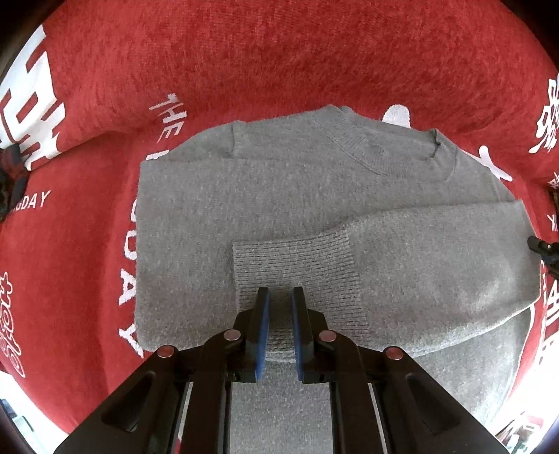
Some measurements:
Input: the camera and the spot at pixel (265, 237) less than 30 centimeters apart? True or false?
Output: True.
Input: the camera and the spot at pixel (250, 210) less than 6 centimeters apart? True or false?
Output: False.
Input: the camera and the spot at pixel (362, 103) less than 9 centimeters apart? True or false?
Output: False.
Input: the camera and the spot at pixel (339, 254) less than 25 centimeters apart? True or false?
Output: True.
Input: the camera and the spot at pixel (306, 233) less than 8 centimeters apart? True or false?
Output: False.
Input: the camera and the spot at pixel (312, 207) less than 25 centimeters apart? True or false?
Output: True.
